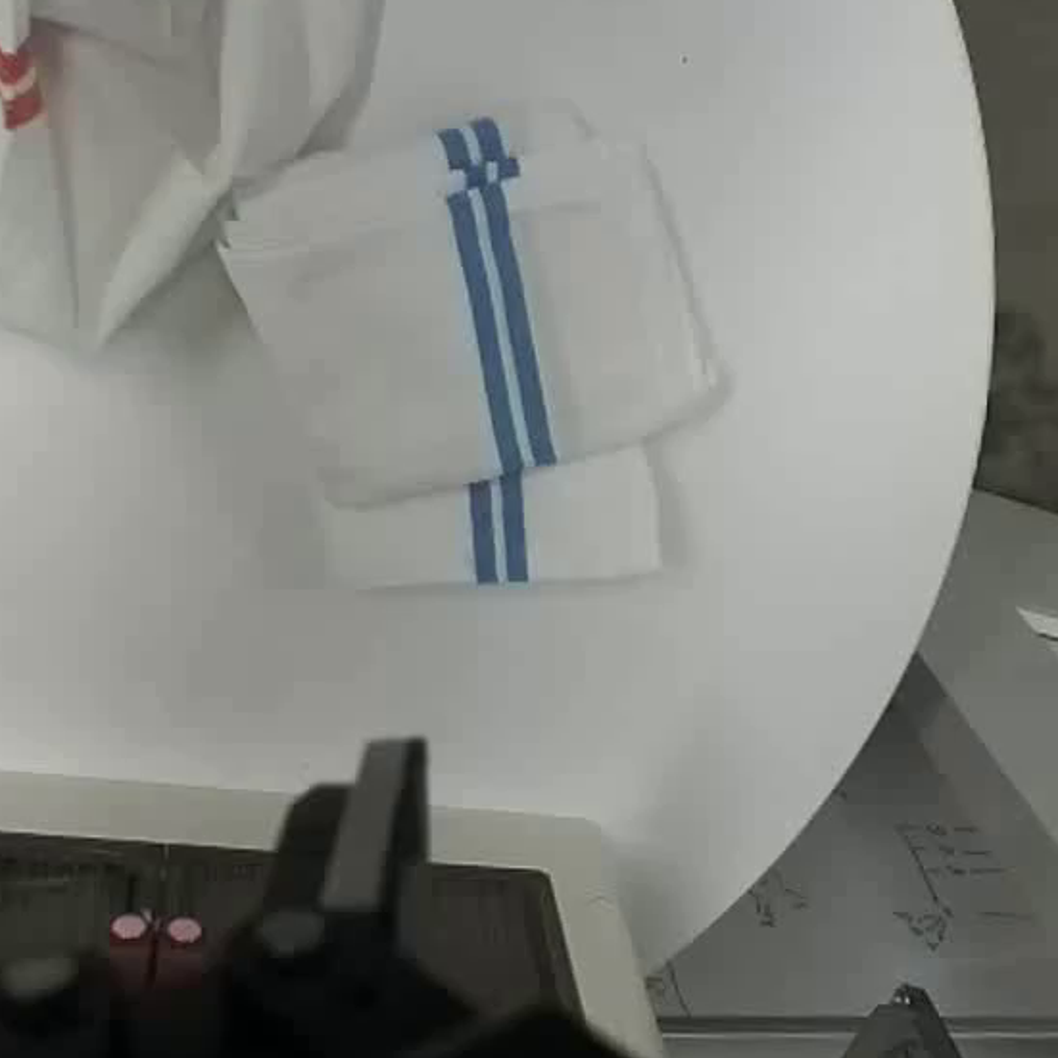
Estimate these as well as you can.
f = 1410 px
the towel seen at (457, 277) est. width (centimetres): 17
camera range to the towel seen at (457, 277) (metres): 0.55
